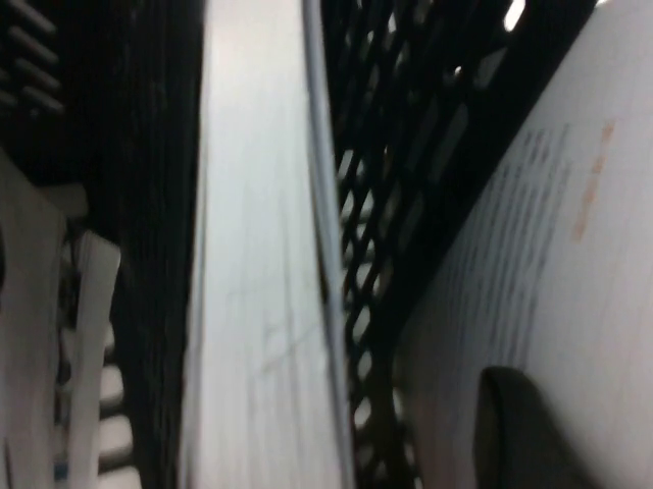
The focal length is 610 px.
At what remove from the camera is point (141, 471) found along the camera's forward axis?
11.31 inches

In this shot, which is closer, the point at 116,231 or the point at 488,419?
the point at 488,419

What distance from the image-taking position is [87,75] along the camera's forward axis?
24.7 cm

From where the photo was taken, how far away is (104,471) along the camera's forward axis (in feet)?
0.92

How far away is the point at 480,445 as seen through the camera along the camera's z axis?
106mm

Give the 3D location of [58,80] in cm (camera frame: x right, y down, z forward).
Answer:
(-10.4, -6.8, 24.6)

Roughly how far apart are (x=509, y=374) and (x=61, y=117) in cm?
23.2

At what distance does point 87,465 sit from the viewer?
0.27 m

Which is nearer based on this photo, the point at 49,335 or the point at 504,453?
the point at 504,453

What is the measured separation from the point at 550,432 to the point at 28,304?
185 mm

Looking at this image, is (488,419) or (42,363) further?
(42,363)

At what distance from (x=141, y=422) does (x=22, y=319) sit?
9.8 cm

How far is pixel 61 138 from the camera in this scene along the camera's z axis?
0.928 ft

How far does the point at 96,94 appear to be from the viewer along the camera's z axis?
0.25 meters

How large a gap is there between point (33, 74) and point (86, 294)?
97 mm

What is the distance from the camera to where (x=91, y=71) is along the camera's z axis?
0.791 ft

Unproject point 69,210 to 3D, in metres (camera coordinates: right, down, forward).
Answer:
(-0.127, -0.021, 0.312)
